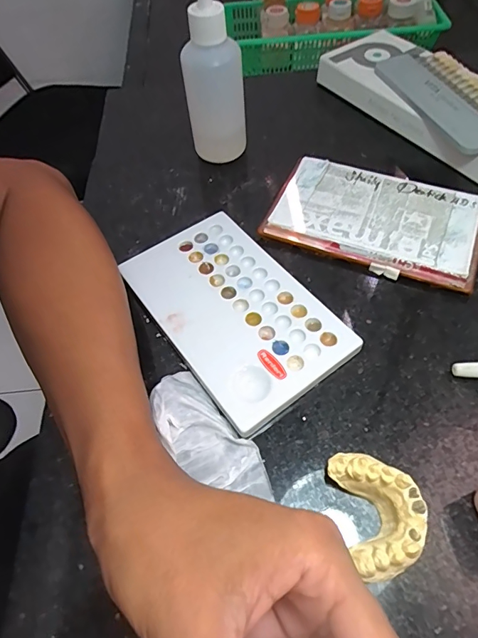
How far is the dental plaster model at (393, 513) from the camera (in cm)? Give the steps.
Edge pixels: (351, 452), (389, 580)
Actual size: about 6.5 cm
Size in pixels = sqrt((389 - 351)^2 + (580 - 452)^2) = 134 px
Focal length: about 420 px
Distance = focal length * actual size / size in pixels = 420 * 6.5 / 134 = 20.4 cm
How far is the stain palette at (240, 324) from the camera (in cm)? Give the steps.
Edge pixels: (178, 232), (305, 393)
Actual size: about 13.8 cm
Size in pixels = sqrt((305 - 178)^2 + (393 - 232)^2) = 205 px
Distance = focal length * actual size / size in pixels = 420 * 13.8 / 205 = 28.3 cm
